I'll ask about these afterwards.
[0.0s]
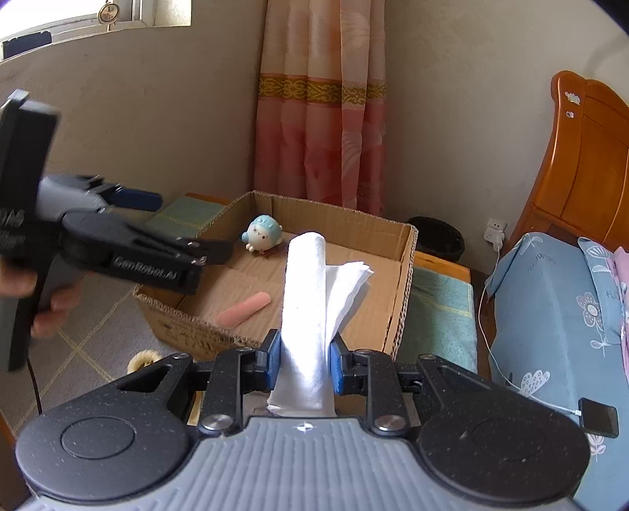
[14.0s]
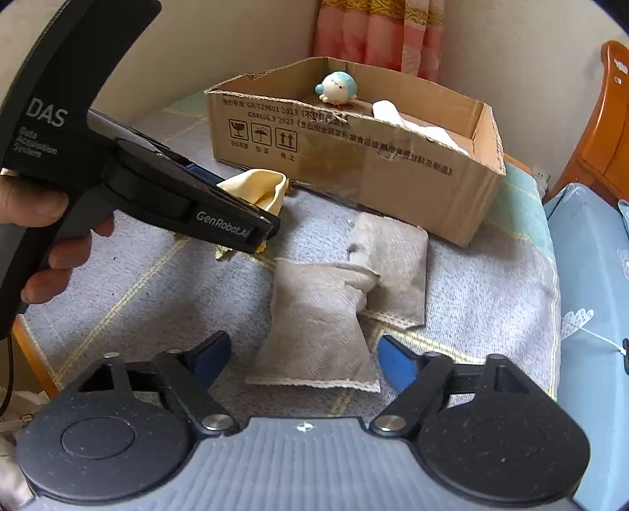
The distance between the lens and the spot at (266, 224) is 139mm.
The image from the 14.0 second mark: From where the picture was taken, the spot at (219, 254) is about 199mm away.
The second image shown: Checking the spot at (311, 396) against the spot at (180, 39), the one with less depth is the spot at (311, 396).
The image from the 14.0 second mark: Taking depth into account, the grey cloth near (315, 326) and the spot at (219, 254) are 92mm apart.
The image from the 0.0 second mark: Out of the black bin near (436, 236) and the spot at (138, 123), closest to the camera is the spot at (138, 123).
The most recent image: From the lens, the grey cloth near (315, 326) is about 147mm away.
